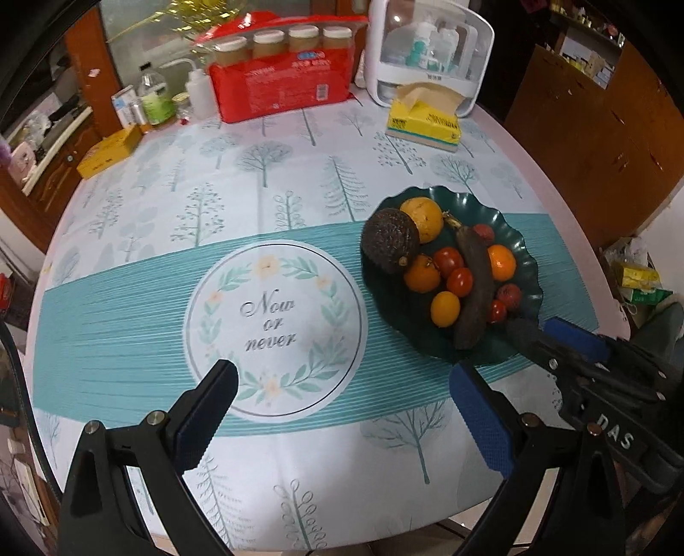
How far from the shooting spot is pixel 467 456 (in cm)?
20.8

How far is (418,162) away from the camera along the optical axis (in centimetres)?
38.7

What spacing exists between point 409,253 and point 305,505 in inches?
10.33

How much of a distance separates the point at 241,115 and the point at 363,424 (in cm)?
56.7

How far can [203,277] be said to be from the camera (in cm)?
28.3

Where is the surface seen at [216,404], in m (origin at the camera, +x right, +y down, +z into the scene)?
(-0.048, 0.045, 0.087)

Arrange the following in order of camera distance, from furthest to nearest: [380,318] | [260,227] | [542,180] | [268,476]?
[542,180] > [260,227] > [380,318] > [268,476]

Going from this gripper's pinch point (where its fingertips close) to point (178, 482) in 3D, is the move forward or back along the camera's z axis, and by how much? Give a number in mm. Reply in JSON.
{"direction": "back", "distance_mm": 88}

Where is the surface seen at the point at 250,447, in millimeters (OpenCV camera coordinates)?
(-86, 151, 209)

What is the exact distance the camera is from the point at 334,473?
203mm

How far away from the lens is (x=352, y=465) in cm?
20.7

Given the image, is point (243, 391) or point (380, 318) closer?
point (243, 391)

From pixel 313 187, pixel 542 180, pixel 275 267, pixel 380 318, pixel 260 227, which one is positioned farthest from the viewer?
pixel 542 180

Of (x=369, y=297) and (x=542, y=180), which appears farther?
(x=542, y=180)

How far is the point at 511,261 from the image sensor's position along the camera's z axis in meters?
0.26

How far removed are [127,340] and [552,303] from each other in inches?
22.43

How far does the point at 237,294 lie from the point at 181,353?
0.09 meters

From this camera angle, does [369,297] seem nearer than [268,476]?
No

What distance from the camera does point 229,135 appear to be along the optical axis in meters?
0.41

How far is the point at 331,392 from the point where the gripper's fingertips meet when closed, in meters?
0.12

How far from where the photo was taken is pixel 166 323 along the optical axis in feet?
0.84

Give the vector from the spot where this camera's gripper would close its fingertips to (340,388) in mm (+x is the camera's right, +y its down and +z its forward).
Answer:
(0, 60, 109)

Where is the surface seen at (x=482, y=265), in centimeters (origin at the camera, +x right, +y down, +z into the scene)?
(15.5, -2.6, 25.7)

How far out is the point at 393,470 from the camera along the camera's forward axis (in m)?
0.20

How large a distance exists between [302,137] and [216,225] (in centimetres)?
22.7

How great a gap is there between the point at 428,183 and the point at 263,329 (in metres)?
0.32

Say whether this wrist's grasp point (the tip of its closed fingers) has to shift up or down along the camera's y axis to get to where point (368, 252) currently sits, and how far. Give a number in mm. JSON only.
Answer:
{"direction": "up", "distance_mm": 70}
